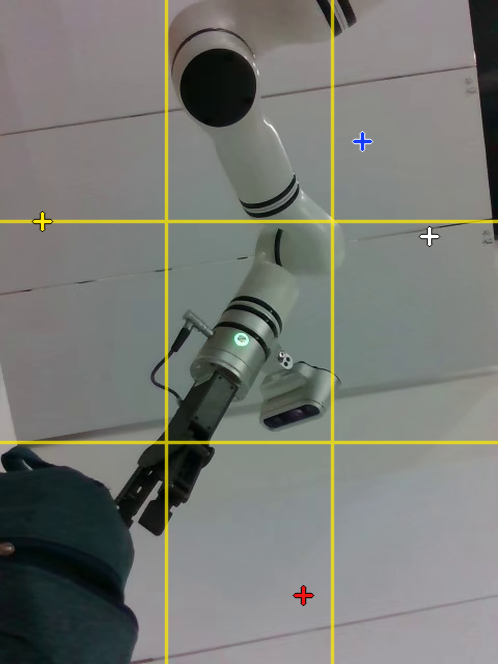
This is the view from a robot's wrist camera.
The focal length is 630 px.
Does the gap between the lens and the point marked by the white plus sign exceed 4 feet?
yes
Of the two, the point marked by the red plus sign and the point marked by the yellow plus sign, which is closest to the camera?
point marked by the red plus sign
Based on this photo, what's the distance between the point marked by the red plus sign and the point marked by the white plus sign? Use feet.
3.5
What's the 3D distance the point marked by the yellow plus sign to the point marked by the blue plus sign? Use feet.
2.8
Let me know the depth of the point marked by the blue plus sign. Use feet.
5.3
